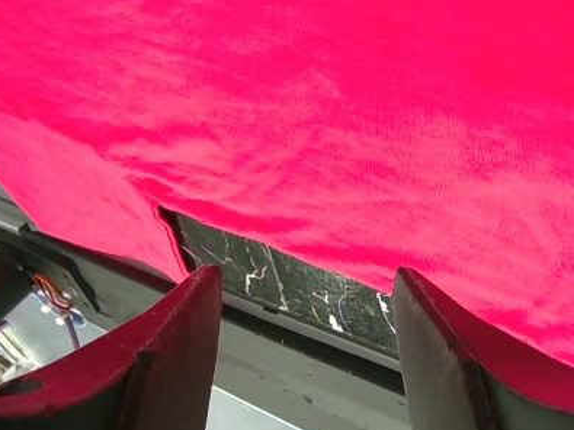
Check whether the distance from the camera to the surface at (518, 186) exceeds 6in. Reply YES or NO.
YES.
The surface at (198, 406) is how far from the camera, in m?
The depth is 0.120m.
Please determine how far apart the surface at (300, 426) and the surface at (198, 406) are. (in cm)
I get 35.9cm.
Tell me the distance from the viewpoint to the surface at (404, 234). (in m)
0.231m.
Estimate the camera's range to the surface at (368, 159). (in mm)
I'd estimate 214mm.
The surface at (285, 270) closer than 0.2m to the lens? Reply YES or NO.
NO.
